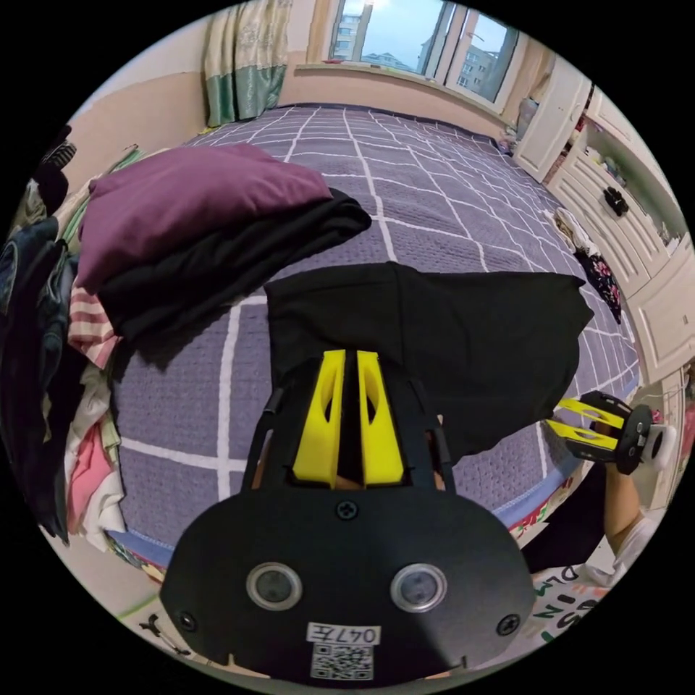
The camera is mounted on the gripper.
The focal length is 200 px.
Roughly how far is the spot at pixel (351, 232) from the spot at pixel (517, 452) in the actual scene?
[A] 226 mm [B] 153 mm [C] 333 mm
C

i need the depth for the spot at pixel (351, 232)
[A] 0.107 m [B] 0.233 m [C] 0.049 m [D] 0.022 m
B

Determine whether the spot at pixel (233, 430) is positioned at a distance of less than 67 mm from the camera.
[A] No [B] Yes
A

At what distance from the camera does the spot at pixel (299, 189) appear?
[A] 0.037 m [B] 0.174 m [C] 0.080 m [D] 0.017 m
B

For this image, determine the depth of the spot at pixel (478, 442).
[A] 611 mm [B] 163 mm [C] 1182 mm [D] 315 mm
B

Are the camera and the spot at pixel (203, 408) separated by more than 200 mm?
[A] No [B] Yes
A

